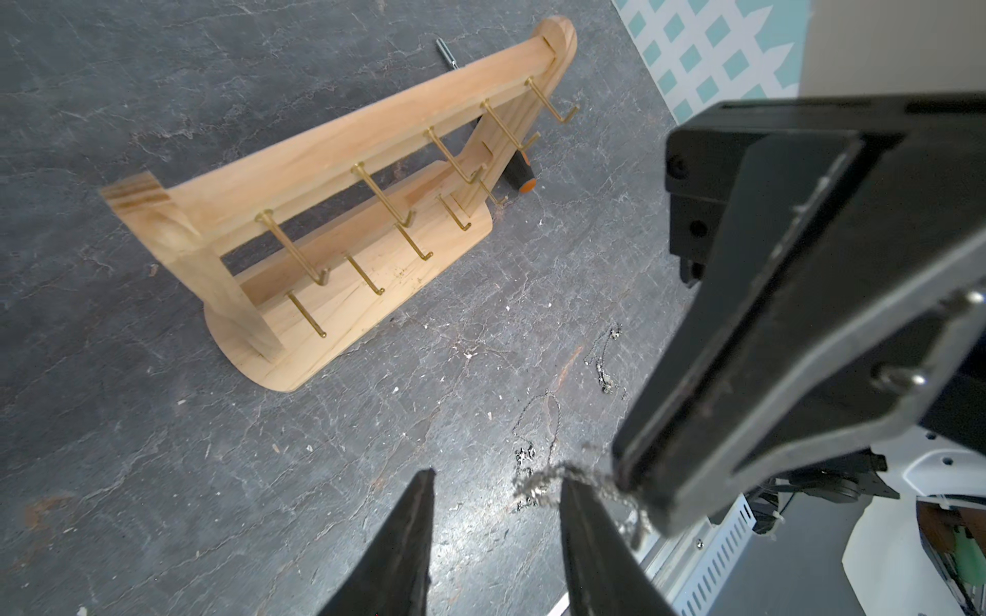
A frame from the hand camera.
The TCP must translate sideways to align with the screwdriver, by 2.4 cm right.
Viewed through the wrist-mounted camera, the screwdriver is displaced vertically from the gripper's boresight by 3.3 cm up.
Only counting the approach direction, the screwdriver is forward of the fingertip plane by 33.7 cm.
